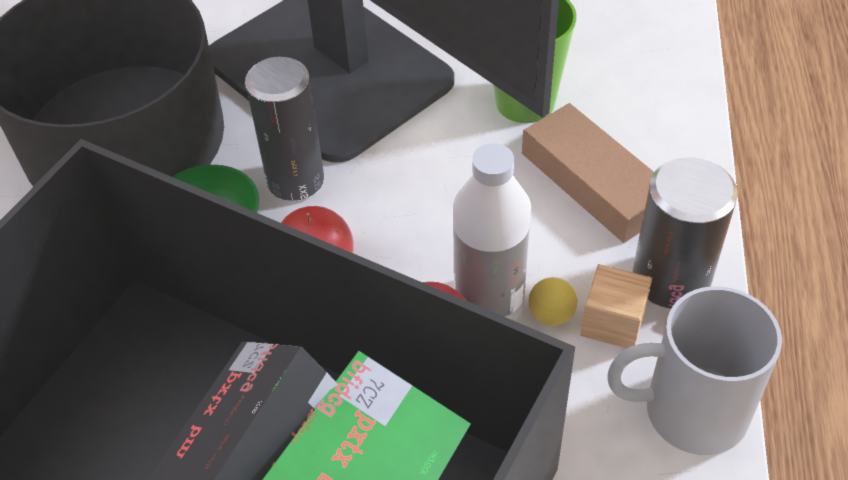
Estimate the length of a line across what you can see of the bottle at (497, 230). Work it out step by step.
Real span ≈ 5.6 cm
Edge pixels: (453, 228), (528, 233)
Span in the image = √((528 - 453)² + (233 - 228)²) = 75 px
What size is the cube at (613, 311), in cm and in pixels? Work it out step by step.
Real span ≈ 6.0 cm
Edge pixels: (605, 342), (624, 271)
Span in the image = √((624 - 605)² + (342 - 271)²) = 73 px
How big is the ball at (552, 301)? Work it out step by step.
Real span ≈ 3.9 cm
Edge pixels: (552, 277), (552, 325)
Span in the image = 325 - 277 = 48 px
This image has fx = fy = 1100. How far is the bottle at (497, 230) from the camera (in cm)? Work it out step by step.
Depth = focal length · real span / span in the image = 1100 · 5.6 / 75 = 82.1 cm
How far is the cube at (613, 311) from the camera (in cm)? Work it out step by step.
Depth = focal length · real span / span in the image = 1100 · 6.0 / 73 = 90.4 cm
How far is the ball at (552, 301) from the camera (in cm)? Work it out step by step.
Depth = focal length · real span / span in the image = 1100 · 3.9 / 48 = 89.4 cm
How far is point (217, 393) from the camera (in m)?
0.671
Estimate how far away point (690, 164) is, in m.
0.847
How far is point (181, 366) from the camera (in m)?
0.887
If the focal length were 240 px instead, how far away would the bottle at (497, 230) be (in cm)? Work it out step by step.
Depth = focal length · real span / span in the image = 240 · 5.6 / 75 = 17.9 cm
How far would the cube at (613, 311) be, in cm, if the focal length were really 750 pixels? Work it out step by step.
Depth = focal length · real span / span in the image = 750 · 6.0 / 73 = 61.6 cm
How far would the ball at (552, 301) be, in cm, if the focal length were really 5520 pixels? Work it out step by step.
Depth = focal length · real span / span in the image = 5520 · 3.9 / 48 = 448.5 cm
